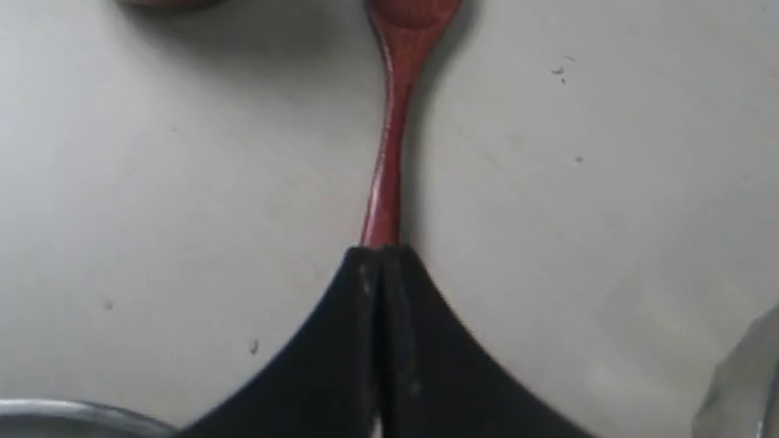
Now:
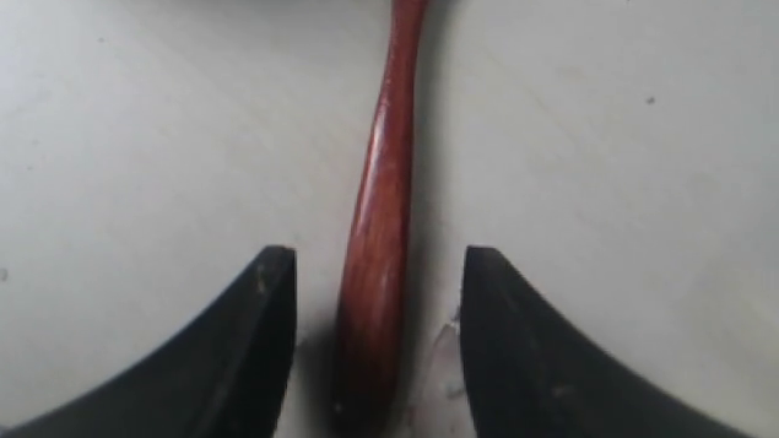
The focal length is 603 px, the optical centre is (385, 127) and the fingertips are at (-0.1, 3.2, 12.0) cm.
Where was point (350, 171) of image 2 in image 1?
[355, 221]
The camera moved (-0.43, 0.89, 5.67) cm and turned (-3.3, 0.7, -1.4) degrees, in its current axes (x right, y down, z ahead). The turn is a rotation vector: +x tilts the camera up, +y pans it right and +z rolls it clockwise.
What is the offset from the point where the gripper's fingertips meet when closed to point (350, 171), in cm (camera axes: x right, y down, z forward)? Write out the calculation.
Match in image 1: (355, 221)
Lens distortion: small, but the point shifts too little to triangulate reliably
Depth ≈ 14.8 cm
Right of the camera = (x − centre x) × depth / focal length = (350 − 385) × 14.8 / 603 = -0.9 cm
Down from the camera = (y − centre y) × depth / focal length = (171 − 127) × 14.8 / 603 = 1.1 cm
From the fingertips = (right, down, depth) − fingertips = (-0.9, 1.1, 14.8) − (-0.1, 3.2, 12.0) = (-0.8, -2.1, 2.8) cm
Is that point where the fingertips would close? no
